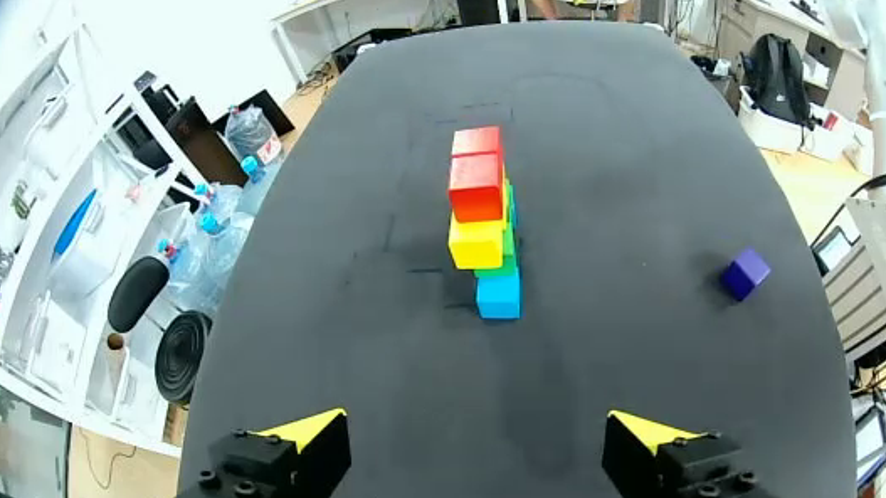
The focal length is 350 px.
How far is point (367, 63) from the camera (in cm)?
61.4
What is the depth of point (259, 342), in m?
0.311
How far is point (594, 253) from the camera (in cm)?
30.0
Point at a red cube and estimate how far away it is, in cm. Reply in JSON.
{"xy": [476, 185], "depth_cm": 19.9}
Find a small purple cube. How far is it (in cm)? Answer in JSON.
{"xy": [748, 270], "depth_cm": 23.2}
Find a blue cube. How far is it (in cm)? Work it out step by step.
Location: (498, 291)
Opposite edges: (476, 294), (520, 294)
Size in the image = 520 - 476 = 44 px
Real size ≈ 3.2 cm
Depth = focal length × real size / size in the image = 350 × 3.2 / 44 = 25.5 cm
